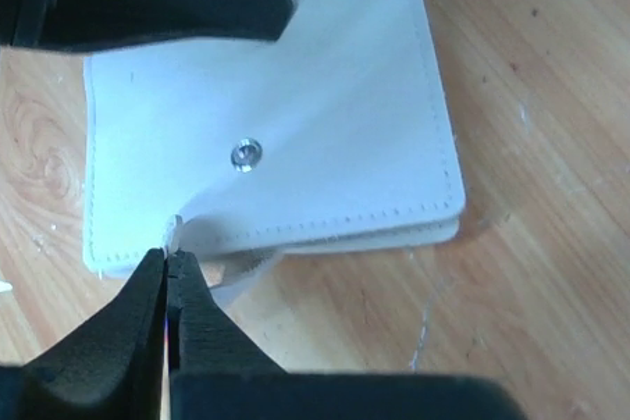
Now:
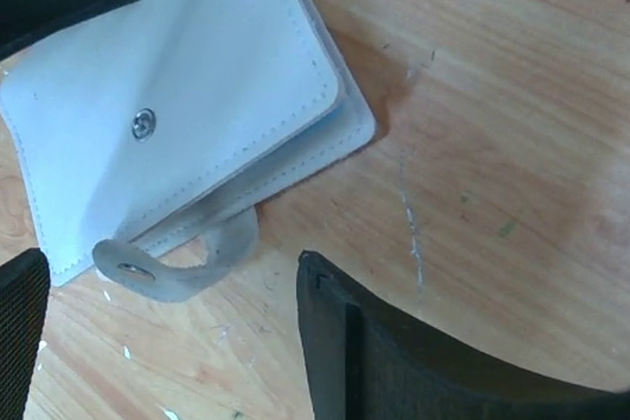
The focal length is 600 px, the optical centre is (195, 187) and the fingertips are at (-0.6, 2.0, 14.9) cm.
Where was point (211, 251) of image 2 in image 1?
[222, 277]
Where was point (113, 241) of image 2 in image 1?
[191, 255]
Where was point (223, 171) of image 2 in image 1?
[318, 231]
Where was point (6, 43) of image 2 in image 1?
[160, 31]
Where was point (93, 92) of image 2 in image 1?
[197, 100]
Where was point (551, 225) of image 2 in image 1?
[534, 394]
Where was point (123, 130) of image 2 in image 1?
[221, 150]
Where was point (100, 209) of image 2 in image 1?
[162, 211]
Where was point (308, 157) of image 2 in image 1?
[364, 249]
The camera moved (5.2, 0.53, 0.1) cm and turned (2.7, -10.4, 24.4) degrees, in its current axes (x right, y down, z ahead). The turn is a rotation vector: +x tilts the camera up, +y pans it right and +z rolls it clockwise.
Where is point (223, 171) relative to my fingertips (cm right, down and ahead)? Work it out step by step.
Match in image 1: (318, 231)
Lens distortion: small
Corrected for the turn = (318, 231) rotated by (-2.7, 10.4, -24.4) degrees = (448, 180)
Shift in x = 448 − 223 = 225 px
Pixels from centre = 448 − 195 = 253 px
Depth = (focal length × move right − pixels from centre × move ahead) / shift = (600 × 5.2 − 253 × 0.1) / 225 = (3120 − 25.3) / 225 = 3094.7 / 225 = 13.8 cm
Right of the camera = (x − centre x) × depth / focal length = (223 − 195) × 13.8 / 600 = 0.6 cm
Down from the camera = (y − centre y) × depth / focal length = (171 − 187) × 13.8 / 600 = -0.4 cm
Offset = (right, down, depth) − fingertips = (0.6, -0.4, 13.8) − (-0.6, 2.0, 14.9) = (1.2, -2.4, -1.1) cm
Would the fingertips close on that exact spot? no
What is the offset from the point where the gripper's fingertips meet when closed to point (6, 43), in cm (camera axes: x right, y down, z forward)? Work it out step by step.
Match in image 1: (160, 31)
Lens distortion: small
Corrected for the turn = (160, 31) rotated by (-2.7, 10.4, -24.4) degrees = (211, 66)
Shift in x = 211 − 6 = 205 px
Pixels from centre = 211 − 195 = 16 px
Depth = (focal length × move right − pixels from centre × move ahead) / shift = (600 × 5.2 − 16 × 0.1) / 205 = (3120 − 1.6) / 205 = 3118.4 / 205 = 15.2 cm
Right of the camera = (x − centre x) × depth / focal length = (6 − 195) × 15.2 / 600 = -4.8 cm
Down from the camera = (y − centre y) × depth / focal length = (43 − 187) × 15.2 / 600 = -3.6 cm
Offset = (right, down, depth) − fingertips = (-4.8, -3.6, 15.2) − (-0.6, 2.0, 14.9) = (-4.2, -5.6, 0.3) cm
Would the fingertips close on that exact spot? no
